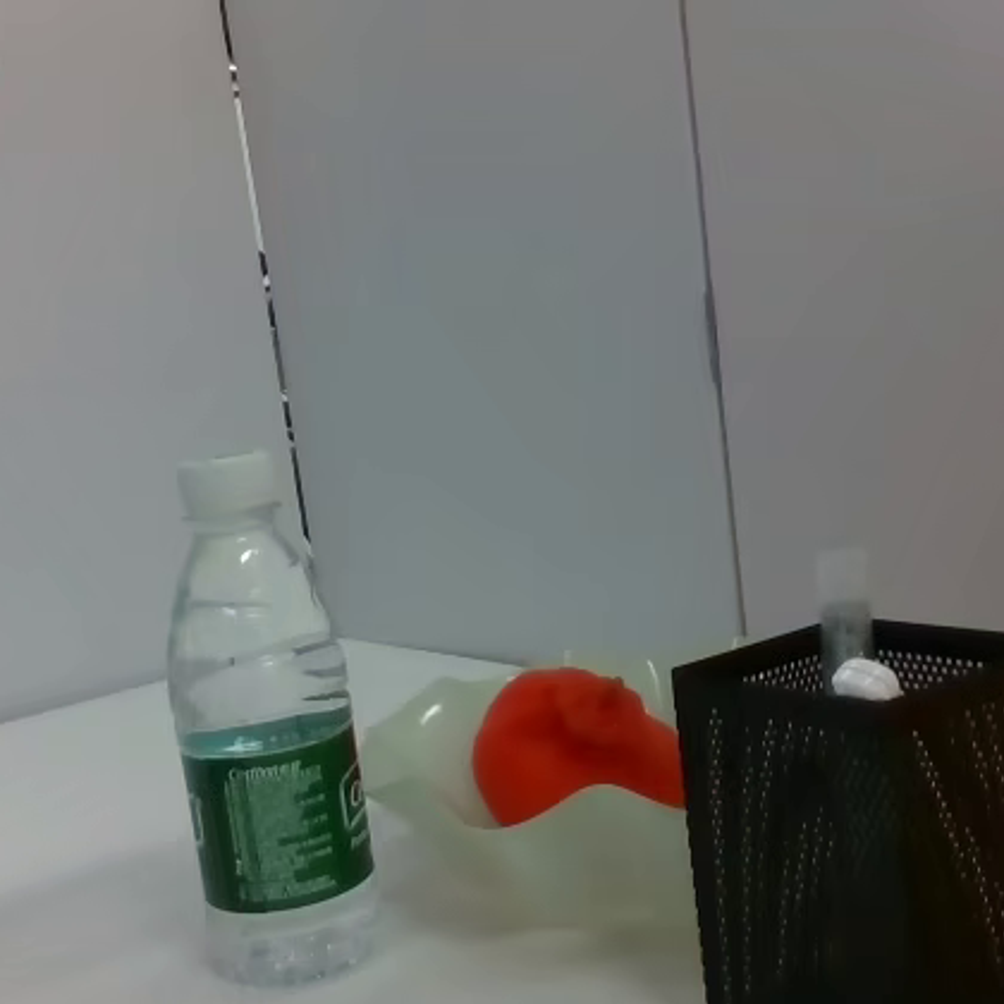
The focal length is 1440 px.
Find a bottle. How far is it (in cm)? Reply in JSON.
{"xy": [259, 663], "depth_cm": 47.0}
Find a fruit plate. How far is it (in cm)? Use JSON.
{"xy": [603, 861], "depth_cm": 47.3}
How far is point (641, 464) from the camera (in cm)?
78.7
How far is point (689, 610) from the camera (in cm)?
78.1
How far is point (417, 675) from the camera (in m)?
0.916
